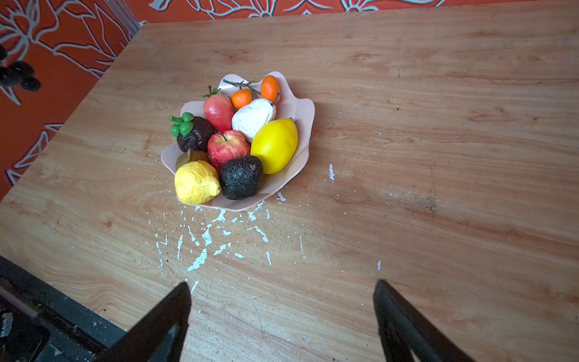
- If we keep only the pixel columns to the left of the green cap located at (186, 128)'s center, is the smooth yellow lemon's center kept?
= no
- Would the strawberry located at (219, 112) have a bigger row number than the dark avocado in an image array where row 0 is the top?
= no
- If a cursor that belongs on the smooth yellow lemon sat on the green cap located at (186, 128) instead, which way would it be off, right or left?
= left
- If this photo were mirrored left to right, would the wrinkled yellow fruit located at (195, 183) end up on the left half?
= no
- After applying np.flipud to the image, which would appear higher, the strawberry located at (219, 112) or the dark avocado?
= the dark avocado
